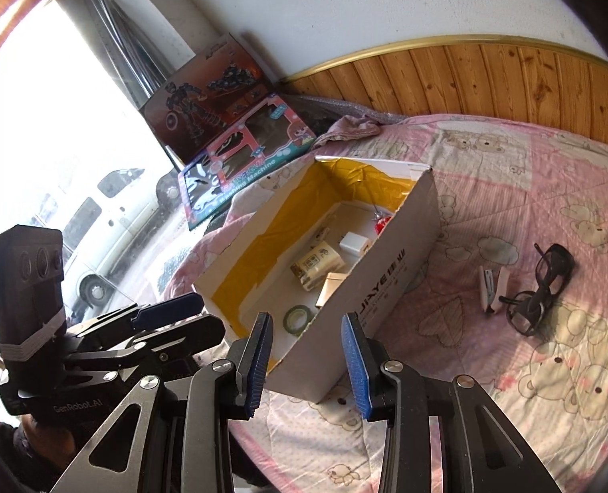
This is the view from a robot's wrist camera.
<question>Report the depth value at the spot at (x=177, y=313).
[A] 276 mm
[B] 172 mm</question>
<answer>B</answer>
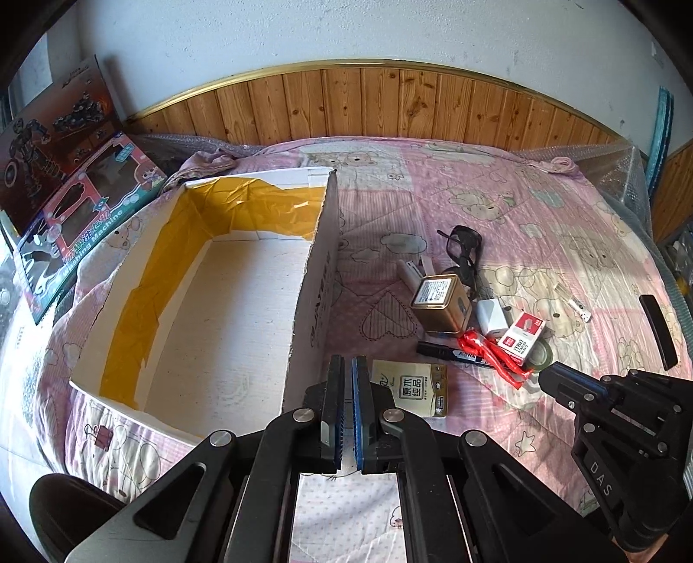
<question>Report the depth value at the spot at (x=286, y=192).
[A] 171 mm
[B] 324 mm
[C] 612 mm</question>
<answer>B</answer>
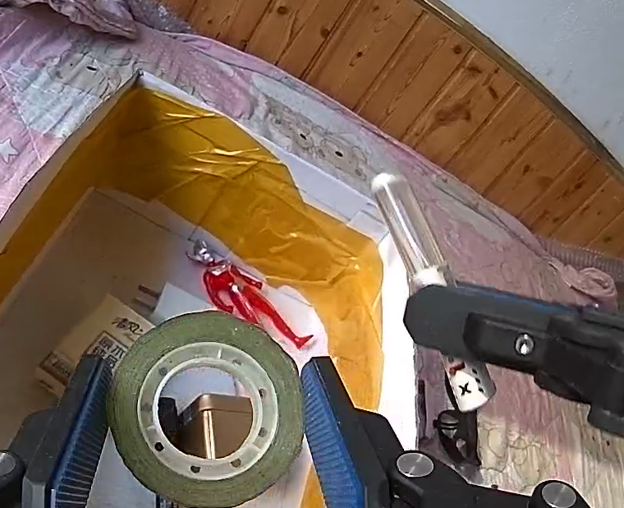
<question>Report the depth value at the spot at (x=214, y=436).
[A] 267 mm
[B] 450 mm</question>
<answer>A</answer>
